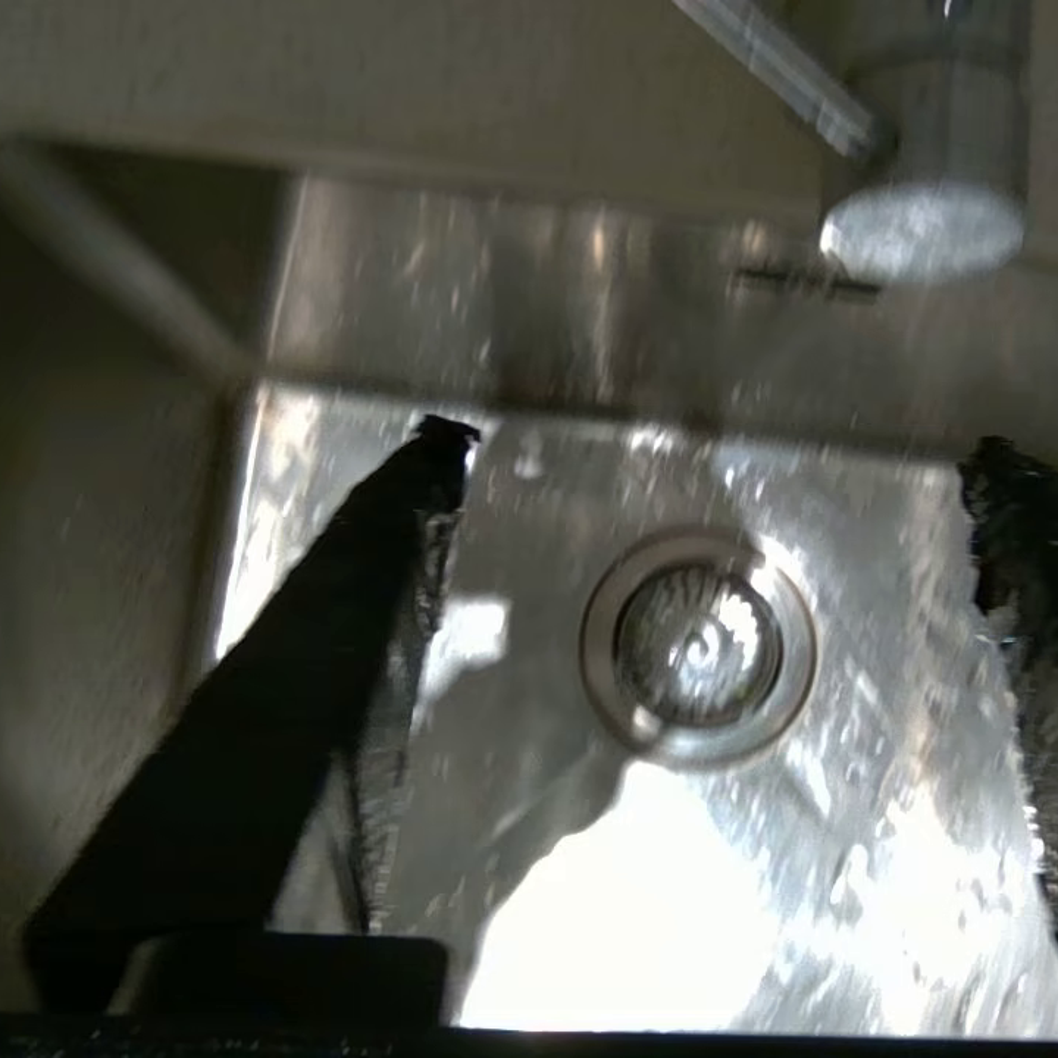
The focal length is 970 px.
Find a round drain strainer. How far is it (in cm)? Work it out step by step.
Location: (694, 637)
Edge pixels: (582, 647), (813, 647)
Span in pixels = 813 − 582 = 231 px
True span ≈ 10.9 cm
Distance = focal length × true span ÷ span in pixels = 970 × 10.9 ÷ 231 = 45.8 cm
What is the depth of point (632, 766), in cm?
45.2
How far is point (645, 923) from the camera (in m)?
0.45
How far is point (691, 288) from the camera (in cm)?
31.2
